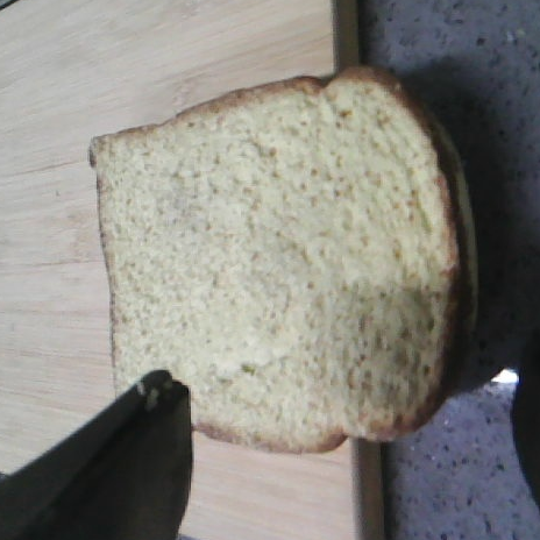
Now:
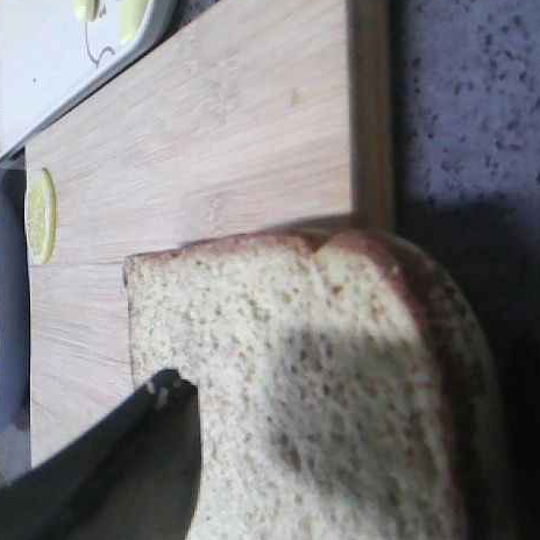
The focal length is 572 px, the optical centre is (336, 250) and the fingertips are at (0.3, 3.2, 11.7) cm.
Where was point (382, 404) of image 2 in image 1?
[387, 189]
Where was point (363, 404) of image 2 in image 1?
[370, 194]
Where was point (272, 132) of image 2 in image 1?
[251, 16]
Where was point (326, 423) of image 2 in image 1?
[337, 218]
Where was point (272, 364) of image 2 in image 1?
[281, 188]
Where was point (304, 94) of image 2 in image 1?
out of view
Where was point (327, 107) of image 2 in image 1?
out of view
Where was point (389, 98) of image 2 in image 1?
out of view
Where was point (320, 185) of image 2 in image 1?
[302, 56]
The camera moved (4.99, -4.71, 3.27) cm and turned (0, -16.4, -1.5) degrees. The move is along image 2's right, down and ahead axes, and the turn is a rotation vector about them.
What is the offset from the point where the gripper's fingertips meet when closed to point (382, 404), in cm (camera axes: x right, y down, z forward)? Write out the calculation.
Match in image 1: (387, 189)
Lens distortion: small
Without the rotation = (387, 189) rotated by (0, 16.4, 1.5) degrees = (563, 188)
Disparity in y = 188 − 404 = -216 px
Pixels from centre = 188 − 250 = -62 px
Depth = (focal length × move down − pixels from centre × move ahead) ÷ disparity = (572 × (-4.71) − (-62) × 3.27) ÷ (-216) = (-2694.12 − (-202.74)) ÷ (-216) = -2491.38 ÷ (-216) = 11.5 cm
Right of the camera = (x − centre x) × depth ÷ focal length = (382 − 336) × 11.5 ÷ 572 = 0.9 cm
Down from the camera = (y − centre y) × depth ÷ focal length = (404 − 250) × 11.5 ÷ 572 = 3.1 cm
Offset = (right, down, depth) − fingertips = (0.9, 3.1, 11.5) − (0.3, 3.2, 11.7) = (0.6, -0.1, -0.2) cm
Between the fingers? yes
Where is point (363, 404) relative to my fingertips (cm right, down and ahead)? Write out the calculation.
Match in image 1: (370, 194)
Lens distortion: small
Without the rotation = (370, 194) rotated by (0, 16.4, 1.5) degrees = (544, 194)
Disparity in y = 194 − 404 = -210 px
Pixels from centre = 194 − 250 = -56 px
Depth = (focal length × move down − pixels from centre × move ahead) ÷ disparity = (572 × (-4.71) − (-56) × 3.27) ÷ (-210) = (-2694.12 − (-183.12)) ÷ (-210) = -2511 ÷ (-210) = 12.0 cm
Right of the camera = (x − centre x) × depth ÷ focal length = (363 − 336) × 12.0 ÷ 572 = 0.6 cm
Down from the camera = (y − centre y) × depth ÷ focal length = (404 − 250) × 12.0 ÷ 572 = 3.2 cm
Offset = (right, down, depth) − fingertips = (0.6, 3.2, 12.0) − (0.3, 3.2, 11.7) = (0.3, 0.0, 0.3) cm
Between the fingers? yes
